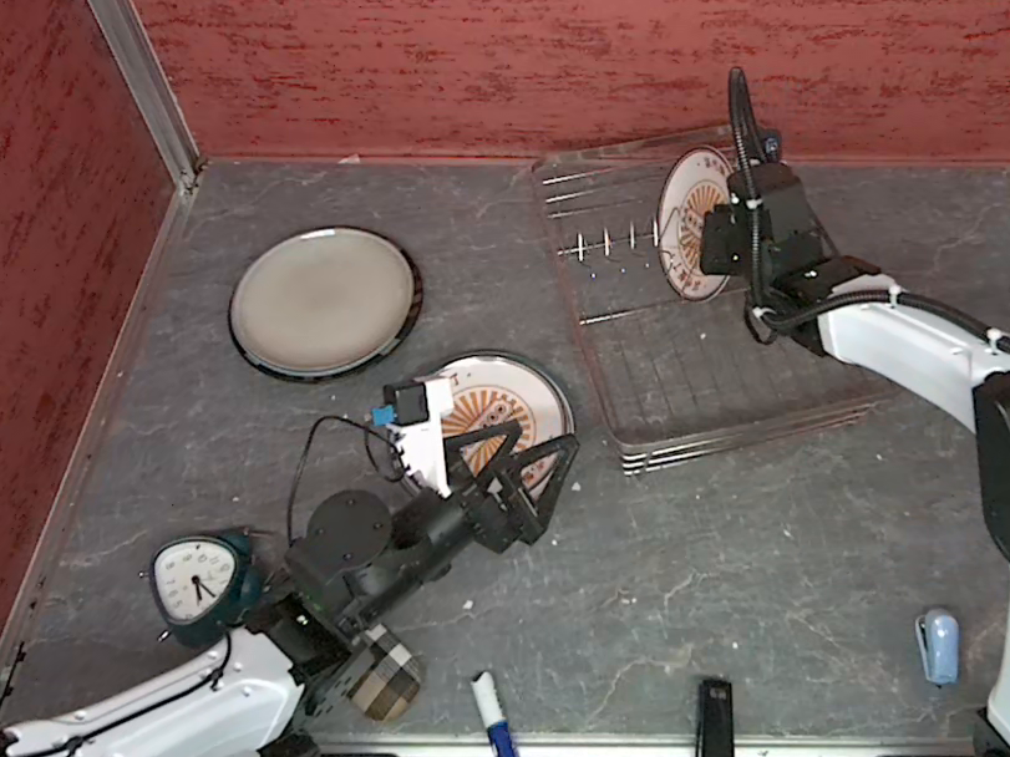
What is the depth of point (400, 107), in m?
1.207
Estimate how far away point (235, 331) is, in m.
1.022
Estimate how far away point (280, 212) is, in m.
1.201
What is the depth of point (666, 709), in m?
0.805
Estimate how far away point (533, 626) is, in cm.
85.1
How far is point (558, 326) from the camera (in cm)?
107.2
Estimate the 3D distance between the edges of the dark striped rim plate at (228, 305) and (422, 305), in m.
0.223
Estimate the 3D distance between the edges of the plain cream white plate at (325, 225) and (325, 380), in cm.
20.5
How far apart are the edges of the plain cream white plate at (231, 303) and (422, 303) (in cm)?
22.1
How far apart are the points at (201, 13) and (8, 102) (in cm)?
26.9
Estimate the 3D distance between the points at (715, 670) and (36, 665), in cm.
62.6
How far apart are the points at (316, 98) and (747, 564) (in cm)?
79.1
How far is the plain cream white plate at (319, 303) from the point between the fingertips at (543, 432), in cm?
40.6
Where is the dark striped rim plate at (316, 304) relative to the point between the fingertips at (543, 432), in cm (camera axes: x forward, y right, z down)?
28.3, -27.6, -9.3
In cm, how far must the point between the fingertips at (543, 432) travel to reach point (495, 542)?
11.1
